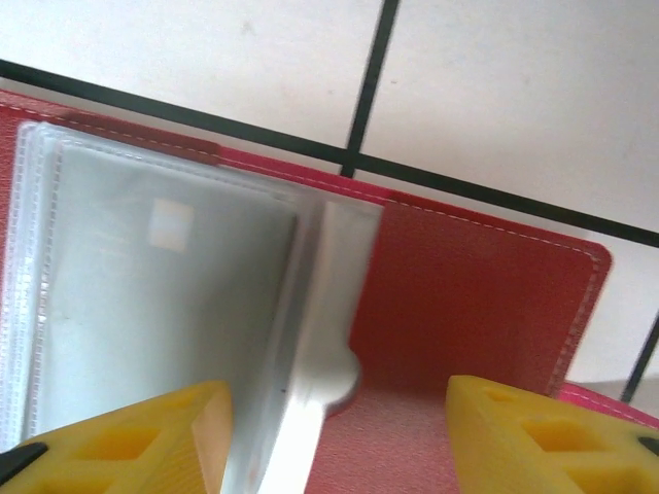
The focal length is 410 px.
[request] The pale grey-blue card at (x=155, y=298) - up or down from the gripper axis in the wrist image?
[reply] Up
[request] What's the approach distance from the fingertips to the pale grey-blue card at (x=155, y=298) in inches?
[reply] Around 0.5 inches
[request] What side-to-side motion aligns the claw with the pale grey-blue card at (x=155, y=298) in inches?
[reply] Left by 1.7 inches
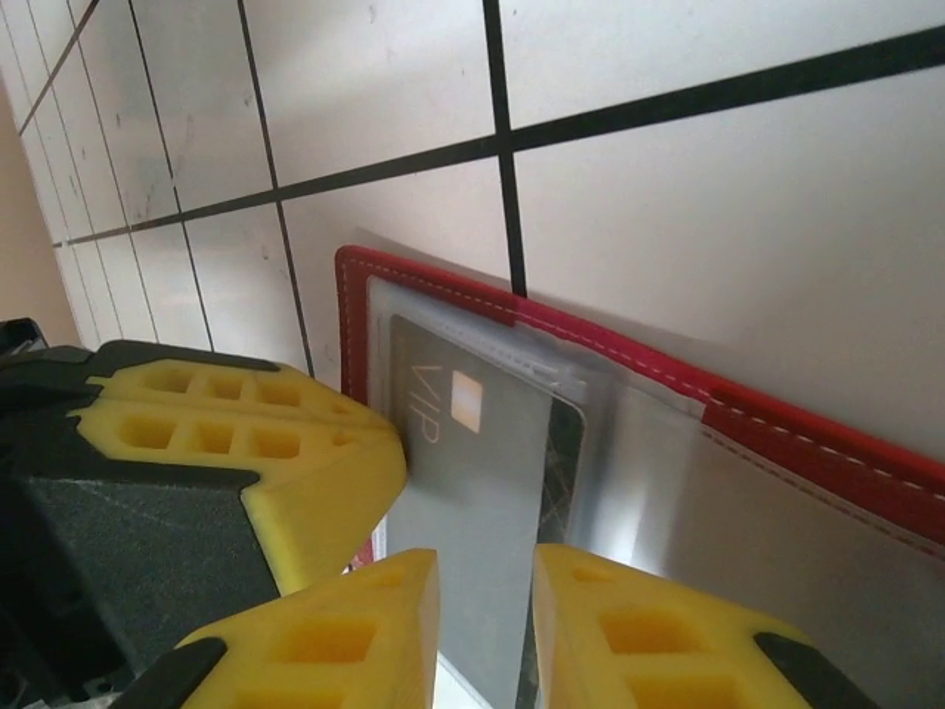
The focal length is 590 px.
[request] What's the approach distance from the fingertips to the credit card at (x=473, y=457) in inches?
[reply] Around 1.4 inches
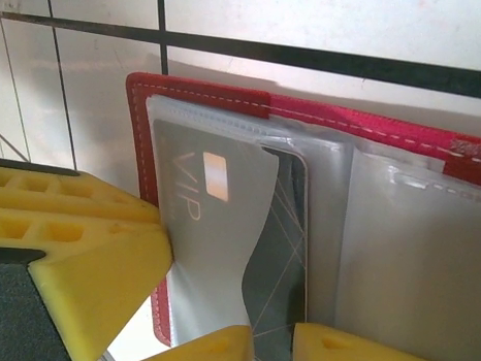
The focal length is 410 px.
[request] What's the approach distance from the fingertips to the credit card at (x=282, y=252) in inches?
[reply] Around 0.3 inches
